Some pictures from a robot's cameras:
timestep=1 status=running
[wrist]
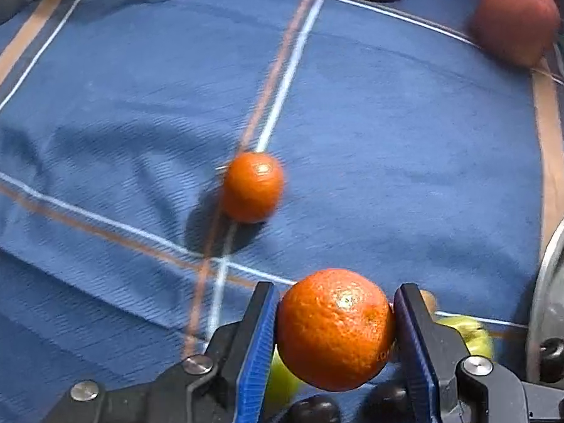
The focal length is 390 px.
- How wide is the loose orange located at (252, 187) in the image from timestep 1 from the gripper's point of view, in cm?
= 3.0
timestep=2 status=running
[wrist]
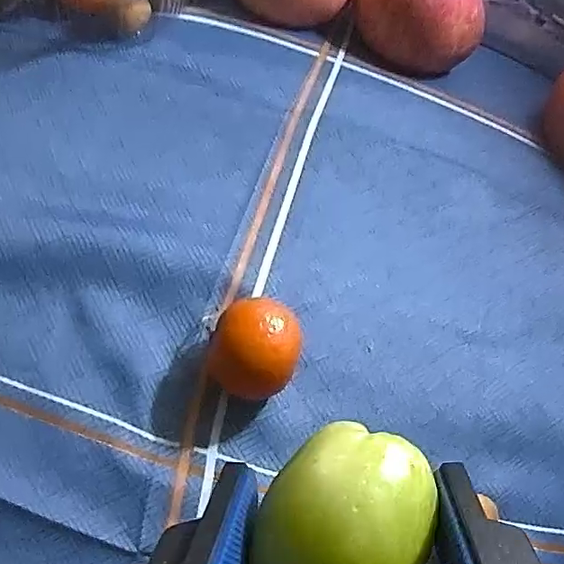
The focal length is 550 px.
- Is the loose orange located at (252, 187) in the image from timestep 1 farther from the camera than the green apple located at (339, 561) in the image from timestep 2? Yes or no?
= Yes.
